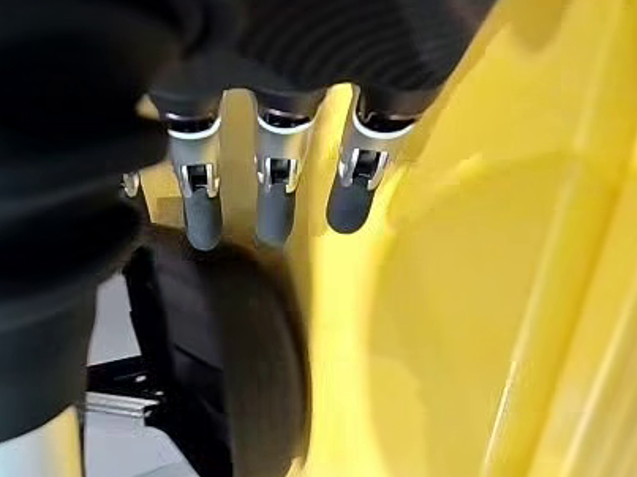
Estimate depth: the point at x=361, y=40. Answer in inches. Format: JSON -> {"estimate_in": 3.1}
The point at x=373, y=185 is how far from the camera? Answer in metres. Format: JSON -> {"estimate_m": 0.144}
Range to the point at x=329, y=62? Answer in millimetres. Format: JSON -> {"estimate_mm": 82}
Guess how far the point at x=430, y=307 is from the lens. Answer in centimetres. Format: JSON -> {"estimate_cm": 17.6}
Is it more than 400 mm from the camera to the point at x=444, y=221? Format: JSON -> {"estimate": false}
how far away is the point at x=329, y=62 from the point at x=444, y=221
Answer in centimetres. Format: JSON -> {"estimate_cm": 9.5}
